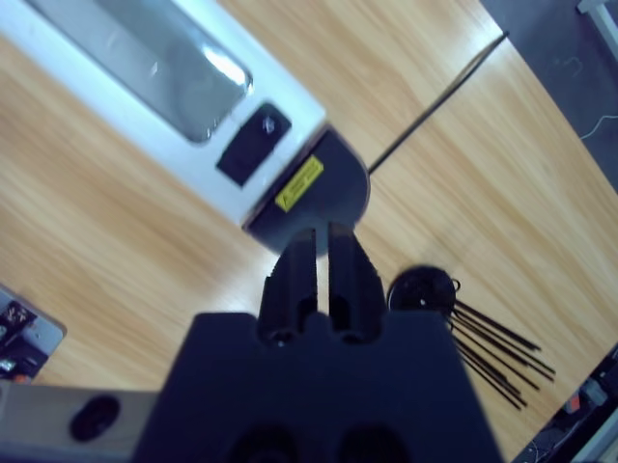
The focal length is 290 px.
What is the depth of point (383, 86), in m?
0.382
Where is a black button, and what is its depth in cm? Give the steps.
Pixel: (261, 134)
Endpoints: (226, 174), (279, 111)
Apparent size = sqrt((279 - 226)^2 + (174 - 111)^2) = 82 px
Physical size ≈ 4.7 cm
Distance from the camera = focal length * physical size / apparent size = 290 * 4.7 / 82 = 16.6 cm
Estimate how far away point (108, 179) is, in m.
0.349
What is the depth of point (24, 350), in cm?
34.8
